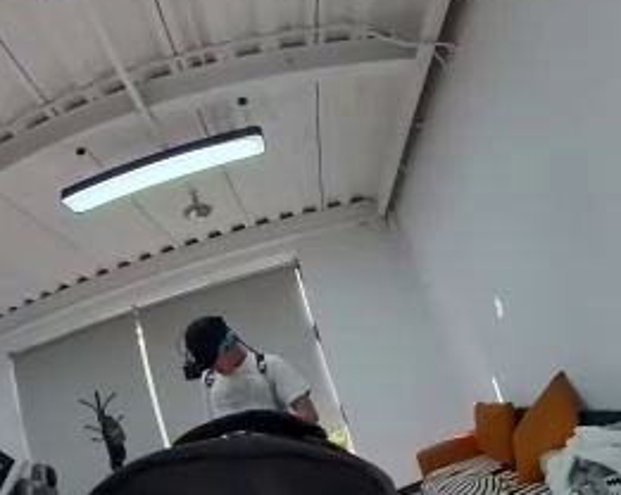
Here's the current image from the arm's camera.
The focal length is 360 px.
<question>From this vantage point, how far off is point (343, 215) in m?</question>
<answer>3.6</answer>
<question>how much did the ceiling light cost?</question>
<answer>can't tell its price from a photo.</answer>
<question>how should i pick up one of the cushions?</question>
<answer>gently pinch it by an edge</answer>
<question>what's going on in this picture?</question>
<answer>a person in a white t-shirt and dark headwear stands in front of grey window blinds, in a room with a ceiling light and orange cushions off to the right.</answer>
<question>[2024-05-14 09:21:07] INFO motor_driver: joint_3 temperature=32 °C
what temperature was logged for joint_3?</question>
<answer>32 °c</answer>
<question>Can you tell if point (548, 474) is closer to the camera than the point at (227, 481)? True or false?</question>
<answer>false</answer>
